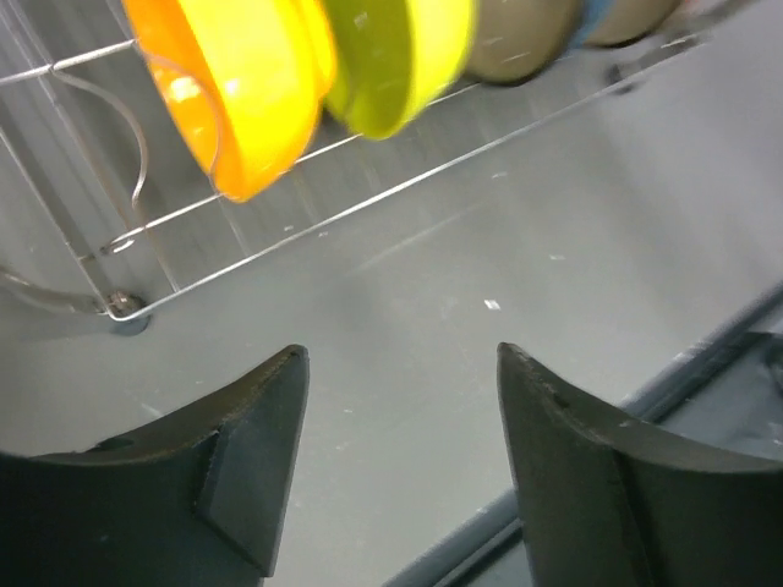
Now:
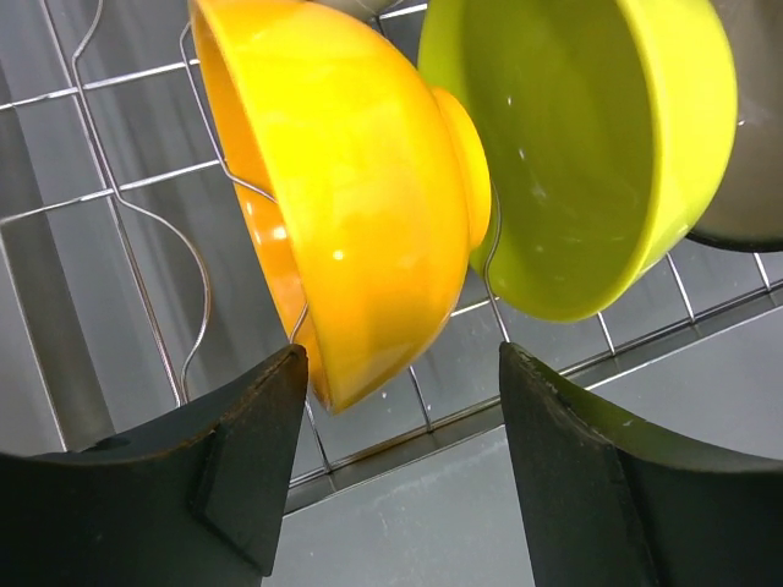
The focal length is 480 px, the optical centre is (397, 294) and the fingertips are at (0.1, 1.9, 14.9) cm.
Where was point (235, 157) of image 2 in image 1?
[149, 36]
